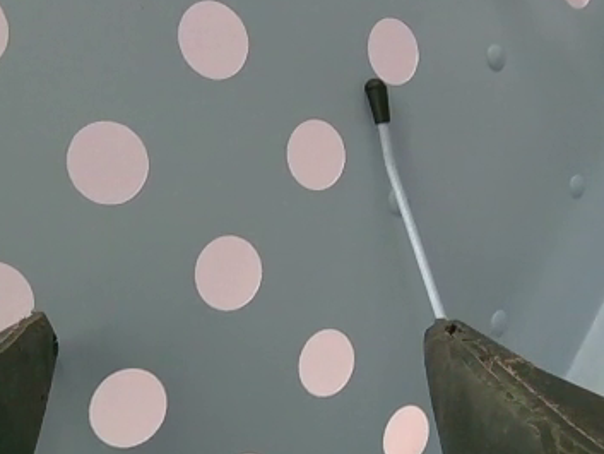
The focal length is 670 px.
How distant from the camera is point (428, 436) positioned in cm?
22.3

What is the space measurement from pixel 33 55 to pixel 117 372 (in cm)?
7.7

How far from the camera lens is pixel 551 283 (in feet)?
0.84

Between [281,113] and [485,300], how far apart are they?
102 millimetres

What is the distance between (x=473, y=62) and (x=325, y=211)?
0.256 feet

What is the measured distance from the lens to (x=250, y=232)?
7.19 inches

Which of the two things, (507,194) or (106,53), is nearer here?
(106,53)

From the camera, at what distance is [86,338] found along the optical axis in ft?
0.52

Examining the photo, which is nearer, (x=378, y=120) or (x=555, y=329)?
(x=378, y=120)

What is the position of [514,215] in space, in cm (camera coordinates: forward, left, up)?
(24.3, -7.6, 0.4)

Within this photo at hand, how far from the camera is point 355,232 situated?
7.97 inches

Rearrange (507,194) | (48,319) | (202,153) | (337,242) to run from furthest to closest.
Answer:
(507,194)
(337,242)
(202,153)
(48,319)

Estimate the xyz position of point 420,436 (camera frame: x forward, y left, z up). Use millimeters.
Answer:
(221, -39, -69)

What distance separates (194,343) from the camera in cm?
17.4

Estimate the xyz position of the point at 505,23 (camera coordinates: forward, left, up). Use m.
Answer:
(0.238, -0.070, 0.070)

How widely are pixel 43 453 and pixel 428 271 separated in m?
0.12

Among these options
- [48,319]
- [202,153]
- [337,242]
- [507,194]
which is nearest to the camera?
[48,319]

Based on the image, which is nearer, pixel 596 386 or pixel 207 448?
pixel 207 448

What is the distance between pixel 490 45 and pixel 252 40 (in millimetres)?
94

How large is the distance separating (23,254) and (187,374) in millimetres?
52

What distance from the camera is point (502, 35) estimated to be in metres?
0.24

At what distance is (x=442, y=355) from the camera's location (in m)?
0.14

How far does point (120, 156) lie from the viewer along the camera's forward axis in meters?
0.16
